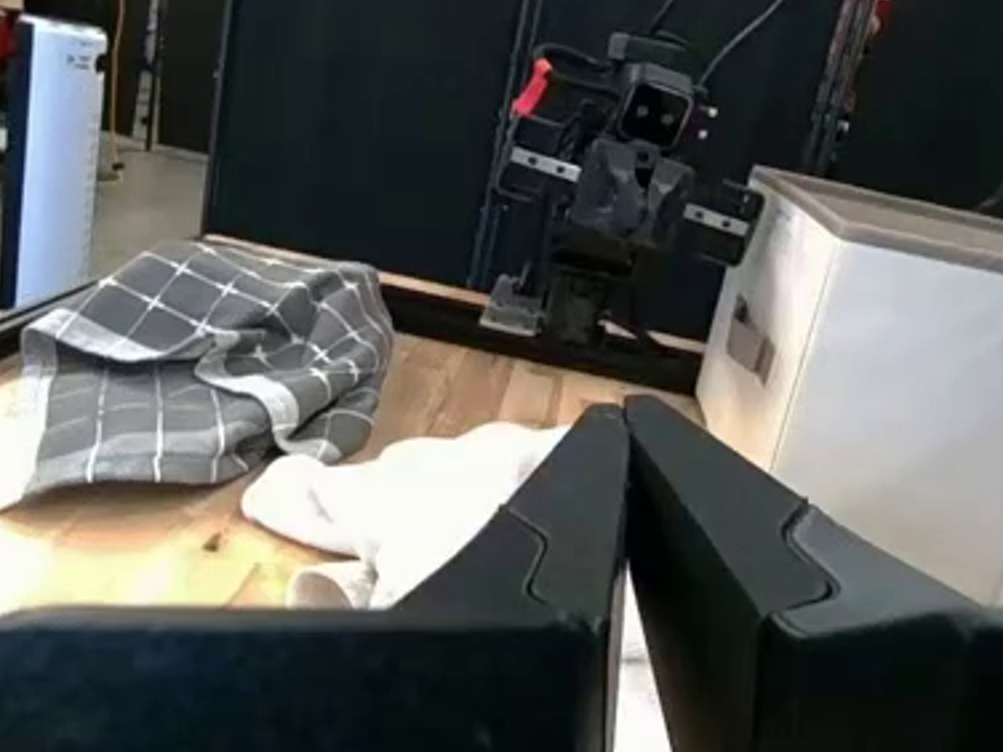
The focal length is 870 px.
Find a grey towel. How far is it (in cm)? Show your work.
Pixel: (206, 364)
Endpoints: (25, 374), (389, 349)
Span in pixels = √((389 − 25)² + (374 − 349)²) = 365 px
Actual span ≈ 22.8 cm
Distance = focal length × actual span ÷ span in pixels = 870 × 22.8 ÷ 365 = 54.3 cm
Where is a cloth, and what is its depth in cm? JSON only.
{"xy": [388, 510], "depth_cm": 44.7}
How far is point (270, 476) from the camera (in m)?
0.459
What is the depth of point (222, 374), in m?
0.519
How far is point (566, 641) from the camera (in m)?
0.034
